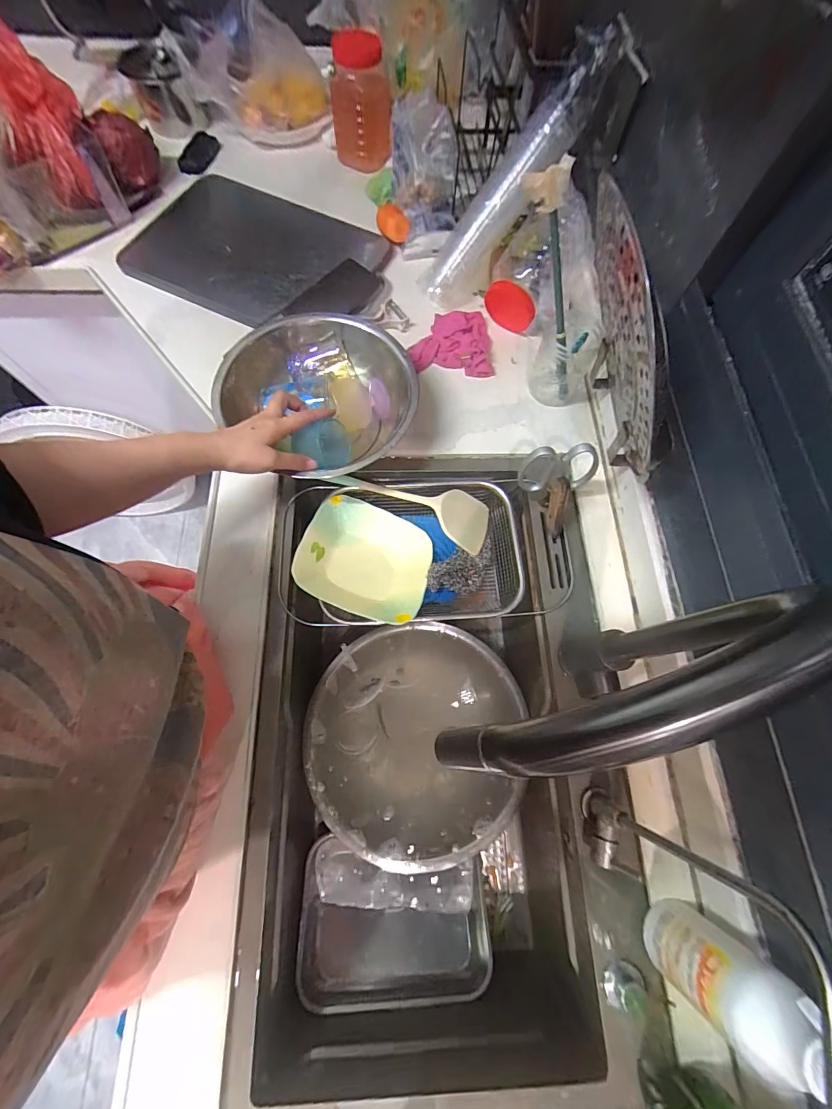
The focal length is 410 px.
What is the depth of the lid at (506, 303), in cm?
71.1
